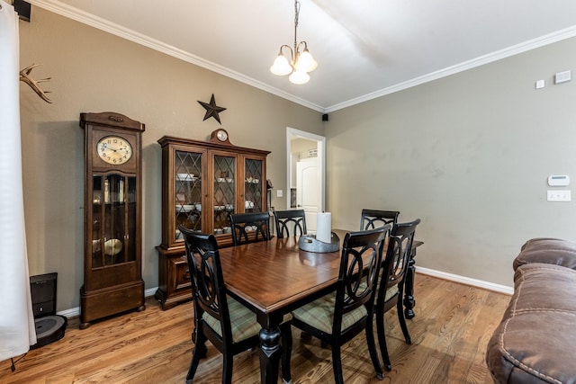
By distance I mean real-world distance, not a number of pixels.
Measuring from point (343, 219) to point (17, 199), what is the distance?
405cm

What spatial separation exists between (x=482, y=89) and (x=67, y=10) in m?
4.55

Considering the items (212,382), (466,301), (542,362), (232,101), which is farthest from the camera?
(232,101)

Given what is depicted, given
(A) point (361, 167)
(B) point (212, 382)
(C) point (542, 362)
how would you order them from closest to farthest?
(C) point (542, 362), (B) point (212, 382), (A) point (361, 167)

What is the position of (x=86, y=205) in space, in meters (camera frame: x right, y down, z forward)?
(-1.76, 0.12, 2.11)

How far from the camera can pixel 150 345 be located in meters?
1.87

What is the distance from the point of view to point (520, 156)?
276 cm

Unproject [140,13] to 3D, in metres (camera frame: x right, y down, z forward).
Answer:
(-1.39, -1.69, 2.26)

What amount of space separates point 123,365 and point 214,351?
23.7 inches

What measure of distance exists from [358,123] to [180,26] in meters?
2.99

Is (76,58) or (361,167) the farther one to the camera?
(361,167)

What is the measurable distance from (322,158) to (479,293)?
307 cm

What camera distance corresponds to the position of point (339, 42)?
2.68m

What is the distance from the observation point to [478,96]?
3.04 m

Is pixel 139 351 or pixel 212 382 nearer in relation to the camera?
pixel 212 382

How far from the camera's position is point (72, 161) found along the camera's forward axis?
2.26 metres

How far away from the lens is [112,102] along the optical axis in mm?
2467

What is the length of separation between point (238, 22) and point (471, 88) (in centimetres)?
295

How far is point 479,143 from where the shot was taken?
3033 millimetres

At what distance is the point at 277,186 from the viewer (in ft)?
12.9

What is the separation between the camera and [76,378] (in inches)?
61.2

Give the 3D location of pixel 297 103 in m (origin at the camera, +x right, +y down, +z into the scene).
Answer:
(0.17, -1.56, 4.25)

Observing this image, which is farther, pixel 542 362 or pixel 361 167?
pixel 361 167
